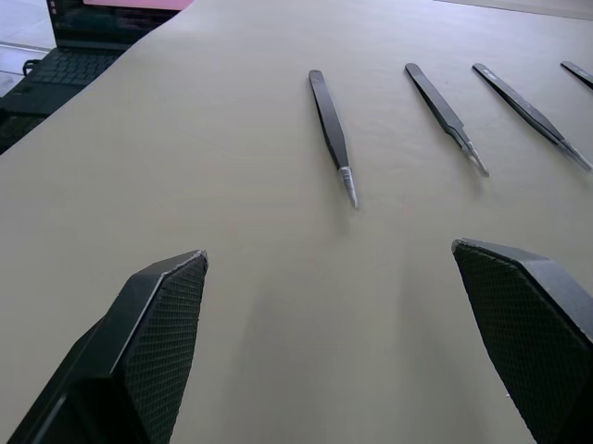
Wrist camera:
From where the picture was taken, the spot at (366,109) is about 8.2 in away.
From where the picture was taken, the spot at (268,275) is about 5.1 in away.
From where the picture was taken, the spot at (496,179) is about 6.7 in away.
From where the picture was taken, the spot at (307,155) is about 7.0 in away.
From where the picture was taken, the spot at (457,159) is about 7.1 in away.
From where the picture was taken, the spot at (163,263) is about 3.3 in away.
